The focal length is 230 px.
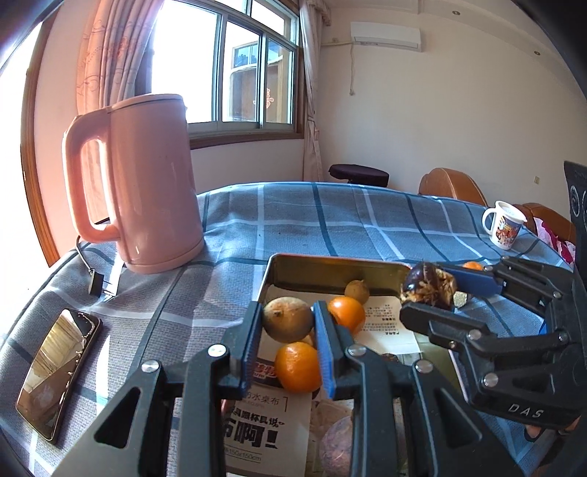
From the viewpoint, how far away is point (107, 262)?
262 millimetres

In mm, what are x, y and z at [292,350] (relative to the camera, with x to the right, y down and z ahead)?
(4, 68, 144)

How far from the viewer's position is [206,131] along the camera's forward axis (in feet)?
3.795

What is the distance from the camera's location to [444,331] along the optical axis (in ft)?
0.294

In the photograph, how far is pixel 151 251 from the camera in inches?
10.10

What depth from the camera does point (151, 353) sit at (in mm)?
156

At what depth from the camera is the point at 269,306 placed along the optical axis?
0.114 metres

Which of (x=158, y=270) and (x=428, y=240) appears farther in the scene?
(x=428, y=240)

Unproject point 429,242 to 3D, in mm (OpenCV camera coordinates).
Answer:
(272, -17, 365)

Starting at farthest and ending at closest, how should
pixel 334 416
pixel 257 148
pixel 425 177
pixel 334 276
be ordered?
pixel 425 177 → pixel 257 148 → pixel 334 276 → pixel 334 416

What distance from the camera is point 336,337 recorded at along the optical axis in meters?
0.087

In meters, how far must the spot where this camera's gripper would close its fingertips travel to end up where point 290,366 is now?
0.042

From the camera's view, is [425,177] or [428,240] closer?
[428,240]

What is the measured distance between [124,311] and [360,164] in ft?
8.556

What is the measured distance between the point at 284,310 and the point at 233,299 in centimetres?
13.5

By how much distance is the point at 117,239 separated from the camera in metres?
0.234

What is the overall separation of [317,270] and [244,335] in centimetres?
15.6

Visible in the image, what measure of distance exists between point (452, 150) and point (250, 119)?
210.1 centimetres

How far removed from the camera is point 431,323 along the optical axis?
0.098m

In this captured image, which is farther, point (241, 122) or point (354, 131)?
point (354, 131)

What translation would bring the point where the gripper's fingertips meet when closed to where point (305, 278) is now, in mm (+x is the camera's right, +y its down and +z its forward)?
(20, -5, 112)

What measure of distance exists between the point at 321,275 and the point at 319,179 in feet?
7.613

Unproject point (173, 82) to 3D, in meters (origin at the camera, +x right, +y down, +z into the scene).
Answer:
(-0.615, -0.920, 0.843)

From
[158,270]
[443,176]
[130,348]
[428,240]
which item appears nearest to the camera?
[130,348]

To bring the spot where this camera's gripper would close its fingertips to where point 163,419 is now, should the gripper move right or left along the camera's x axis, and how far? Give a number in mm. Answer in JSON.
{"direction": "left", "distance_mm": 41}

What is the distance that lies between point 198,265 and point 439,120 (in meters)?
2.655

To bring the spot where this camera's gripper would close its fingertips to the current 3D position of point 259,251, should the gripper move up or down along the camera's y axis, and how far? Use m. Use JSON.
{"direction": "up", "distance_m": 0.034}
